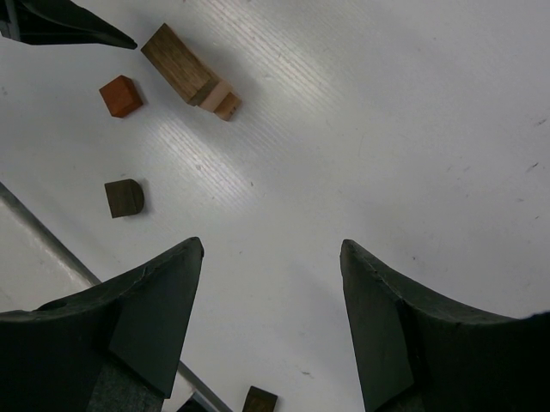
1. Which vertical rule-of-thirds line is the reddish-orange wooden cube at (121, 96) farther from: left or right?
Right.
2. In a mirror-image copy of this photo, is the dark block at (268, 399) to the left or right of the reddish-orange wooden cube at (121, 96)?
Left.
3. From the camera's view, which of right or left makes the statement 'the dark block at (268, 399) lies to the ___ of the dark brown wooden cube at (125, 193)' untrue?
Left.
